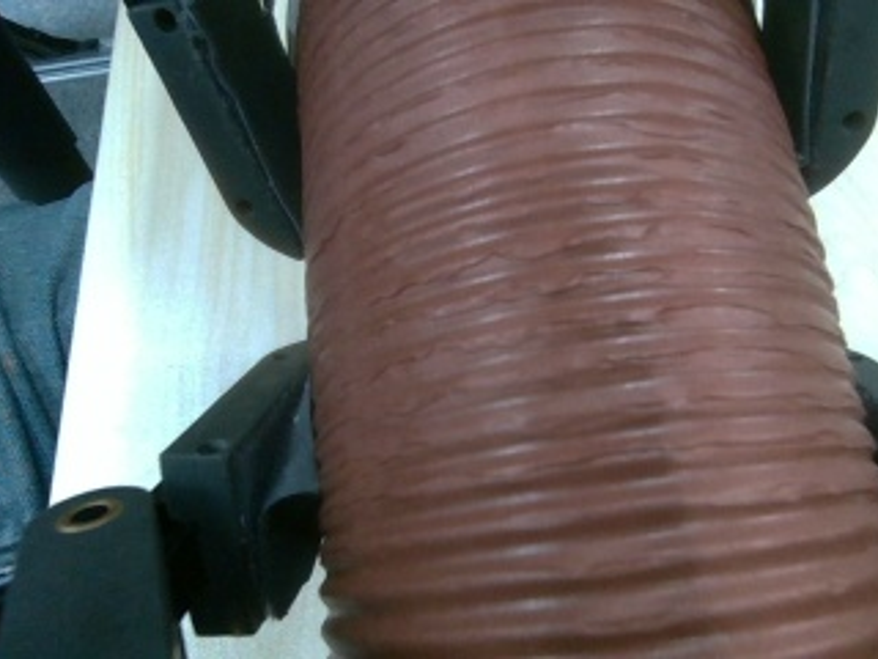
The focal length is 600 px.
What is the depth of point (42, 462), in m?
0.220
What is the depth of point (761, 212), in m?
0.066
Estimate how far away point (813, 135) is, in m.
0.075
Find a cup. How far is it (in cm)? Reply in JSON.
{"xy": [569, 193], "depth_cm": 6.0}
